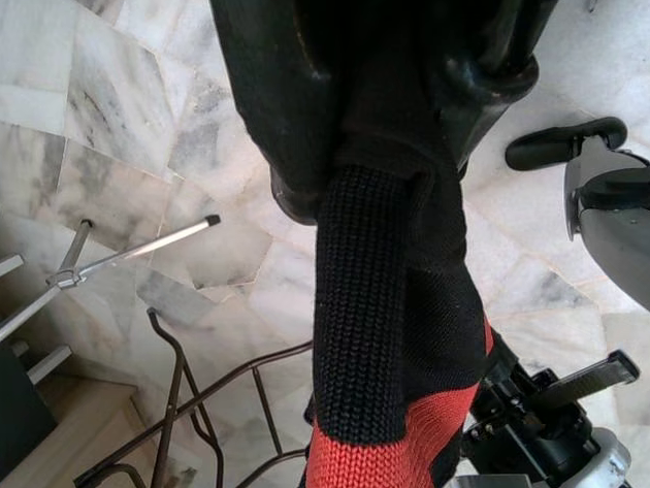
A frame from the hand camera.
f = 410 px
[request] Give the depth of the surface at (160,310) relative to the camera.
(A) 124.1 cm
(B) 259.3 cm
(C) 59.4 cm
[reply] (A)
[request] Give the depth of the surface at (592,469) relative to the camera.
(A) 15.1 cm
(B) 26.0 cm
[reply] (B)
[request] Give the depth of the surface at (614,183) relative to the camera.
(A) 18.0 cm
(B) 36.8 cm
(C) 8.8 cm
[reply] (B)
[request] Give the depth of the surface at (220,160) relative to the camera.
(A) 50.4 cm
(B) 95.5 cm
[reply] (B)
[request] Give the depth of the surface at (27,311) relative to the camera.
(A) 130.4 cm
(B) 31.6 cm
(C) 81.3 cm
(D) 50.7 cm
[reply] (C)
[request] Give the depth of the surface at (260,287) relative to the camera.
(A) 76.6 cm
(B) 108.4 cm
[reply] (B)
